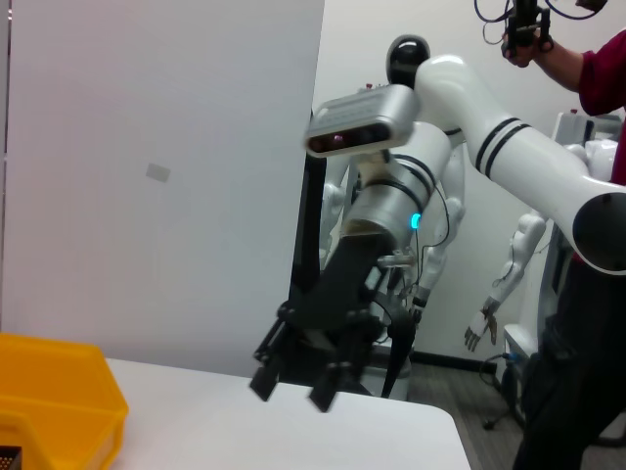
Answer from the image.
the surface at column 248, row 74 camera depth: 0.8 m
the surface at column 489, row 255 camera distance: 2.7 m
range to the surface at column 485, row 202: 2.7 m
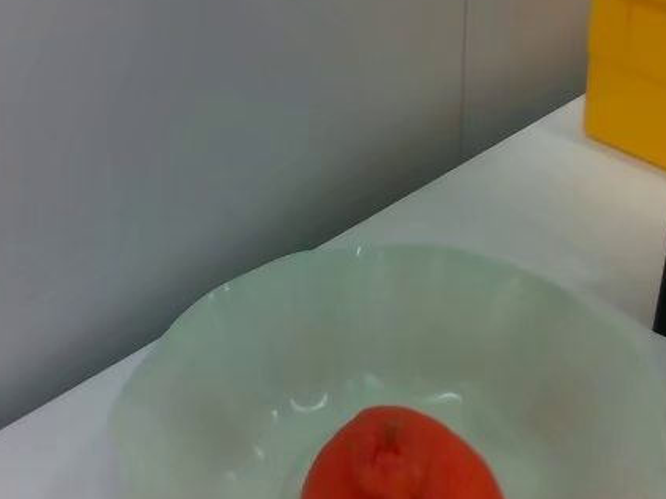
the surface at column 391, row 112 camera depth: 0.6 m
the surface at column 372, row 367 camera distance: 0.4 m
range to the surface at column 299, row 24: 0.5 m
